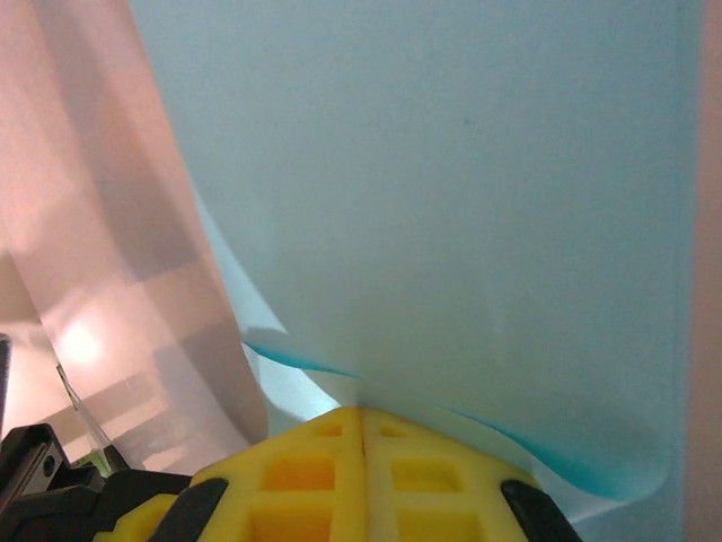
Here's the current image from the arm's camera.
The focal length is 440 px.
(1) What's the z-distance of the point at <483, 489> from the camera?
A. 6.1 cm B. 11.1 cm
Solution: A.
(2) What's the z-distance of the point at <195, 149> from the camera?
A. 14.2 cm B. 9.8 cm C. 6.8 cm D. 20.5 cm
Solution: B.
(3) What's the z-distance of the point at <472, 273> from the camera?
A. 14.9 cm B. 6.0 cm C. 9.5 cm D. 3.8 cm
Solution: B.
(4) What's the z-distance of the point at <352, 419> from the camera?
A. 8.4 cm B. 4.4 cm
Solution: A.
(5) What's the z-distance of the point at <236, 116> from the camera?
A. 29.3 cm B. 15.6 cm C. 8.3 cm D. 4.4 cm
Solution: C.
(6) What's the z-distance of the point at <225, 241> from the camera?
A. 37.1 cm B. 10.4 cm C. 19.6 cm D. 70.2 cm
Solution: B.
